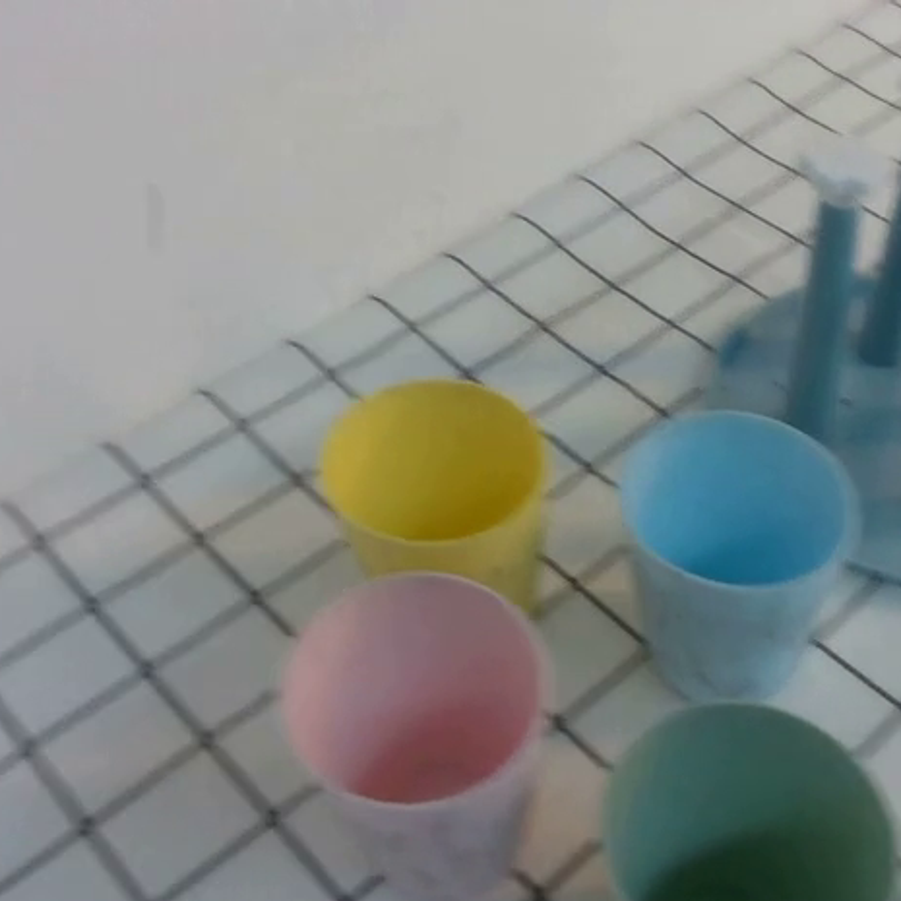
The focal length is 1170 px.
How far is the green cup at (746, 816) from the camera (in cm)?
31.0
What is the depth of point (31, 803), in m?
0.401
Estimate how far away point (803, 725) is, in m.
0.319
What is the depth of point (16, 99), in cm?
41.3
